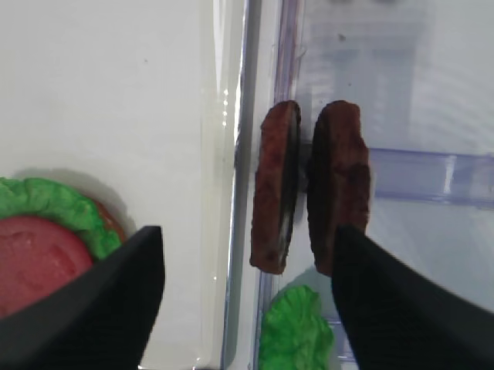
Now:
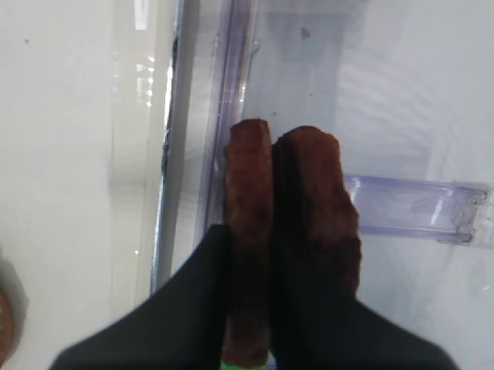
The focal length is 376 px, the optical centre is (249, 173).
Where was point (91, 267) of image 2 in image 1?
[187, 225]
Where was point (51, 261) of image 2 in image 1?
[160, 220]
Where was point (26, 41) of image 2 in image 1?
[146, 63]
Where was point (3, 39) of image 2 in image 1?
[131, 63]
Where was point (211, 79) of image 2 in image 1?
[270, 79]
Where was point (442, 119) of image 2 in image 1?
[468, 98]
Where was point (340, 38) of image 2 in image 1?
[369, 39]
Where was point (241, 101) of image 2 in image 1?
[293, 94]
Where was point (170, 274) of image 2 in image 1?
[245, 233]
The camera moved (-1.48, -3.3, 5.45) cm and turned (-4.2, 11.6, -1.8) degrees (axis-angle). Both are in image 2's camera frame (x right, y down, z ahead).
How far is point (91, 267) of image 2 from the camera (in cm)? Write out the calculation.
Match in image 1: (187, 225)
Lens distortion: small
Without the rotation = (187, 225) rotated by (4.2, -11.6, 1.8) degrees = (104, 196)
Parallax in y = 196 - 267 = -71 px
Pixels from centre = 196 - 173 = 23 px
Depth = (focal length * move down - pixels from centre * move ahead) / parallax = (376 * (-3.3) - 23 * 5.45) / (-71) = (-1240.8 - 125.35) / (-71) = -1366.15 / (-71) = 19.2 cm
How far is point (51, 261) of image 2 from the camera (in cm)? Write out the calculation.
Match in image 1: (160, 220)
Lens distortion: small
Without the rotation = (160, 220) rotated by (4.2, -11.6, 1.8) degrees = (74, 190)
Parallax in y = 190 - 261 = -71 px
Pixels from centre = 190 - 173 = 17 px
Depth = (focal length * move down - pixels from centre * move ahead) / parallax = (376 * (-3.3) - 17 * 5.45) / (-71) = (-1240.8 - 92.65) / (-71) = -1333.45 / (-71) = 18.8 cm
